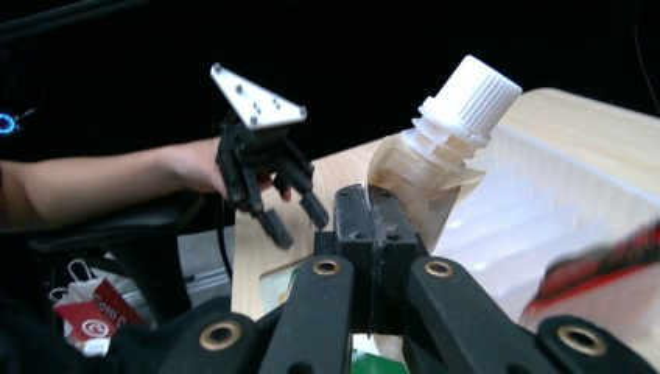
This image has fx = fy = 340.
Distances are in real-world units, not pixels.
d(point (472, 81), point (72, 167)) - 19 inches.
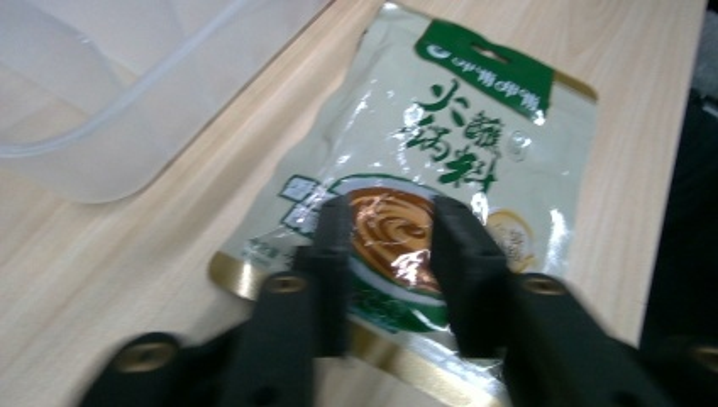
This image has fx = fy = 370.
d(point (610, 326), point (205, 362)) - 6 inches.
